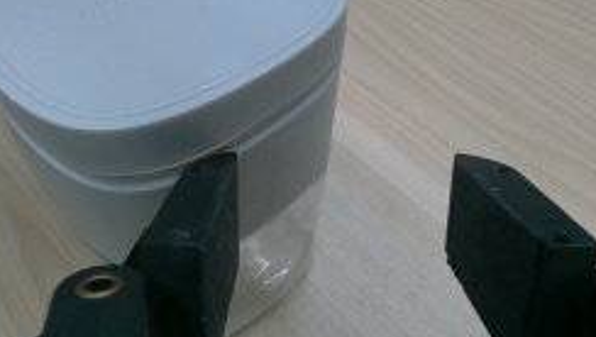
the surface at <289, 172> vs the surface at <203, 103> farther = surface at <289, 172>
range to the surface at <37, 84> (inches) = 3.8
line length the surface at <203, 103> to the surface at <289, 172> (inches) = 1.4
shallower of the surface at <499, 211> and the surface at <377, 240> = surface at <499, 211>
